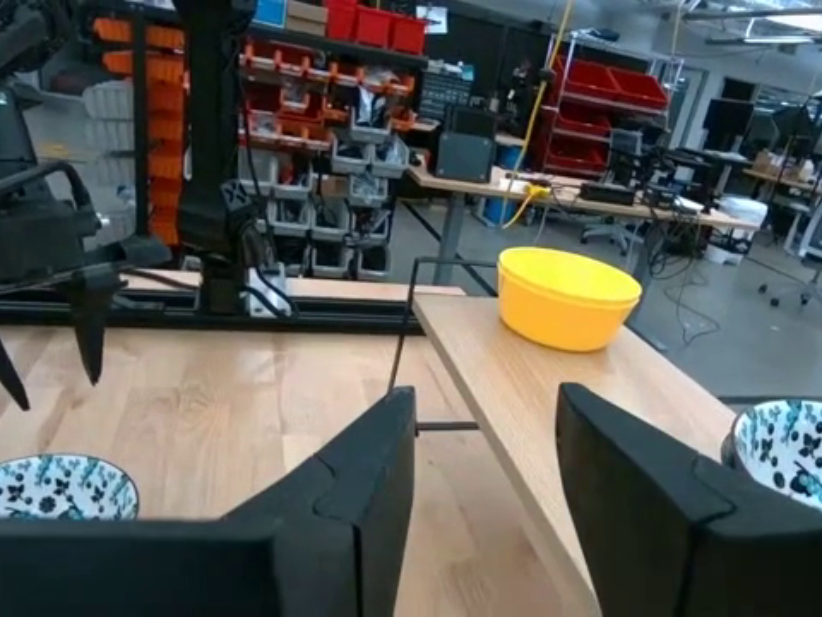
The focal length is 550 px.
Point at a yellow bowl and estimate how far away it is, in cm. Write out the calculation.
Location: (567, 297)
Endpoints: (501, 285), (627, 316)
Apparent size = √((627 − 501)² + (316 − 285)²) = 130 px
Real size ≈ 10.2 cm
Distance = focal length × real size ÷ apparent size = 550 × 10.2 ÷ 130 = 43.2 cm
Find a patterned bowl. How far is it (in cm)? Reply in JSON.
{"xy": [50, 485], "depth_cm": 36.2}
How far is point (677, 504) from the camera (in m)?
0.061
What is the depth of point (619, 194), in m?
2.702
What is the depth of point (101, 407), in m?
0.502
